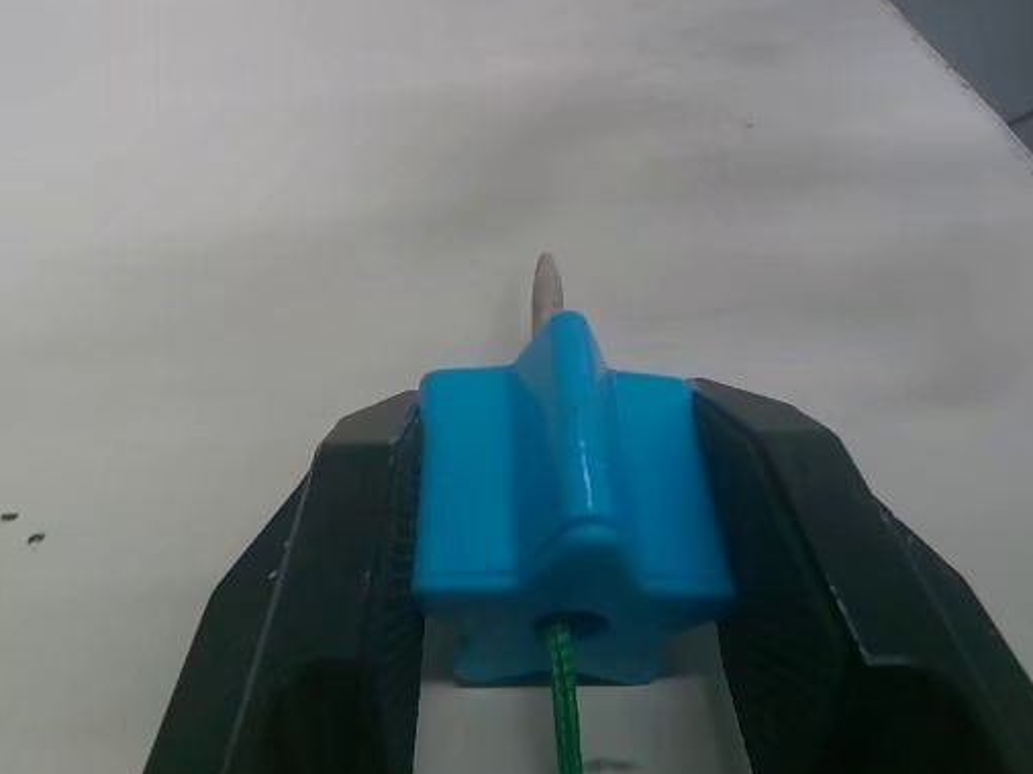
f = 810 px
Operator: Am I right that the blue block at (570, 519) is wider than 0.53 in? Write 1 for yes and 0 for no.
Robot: 1
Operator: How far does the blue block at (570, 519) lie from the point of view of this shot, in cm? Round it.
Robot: 7 cm.
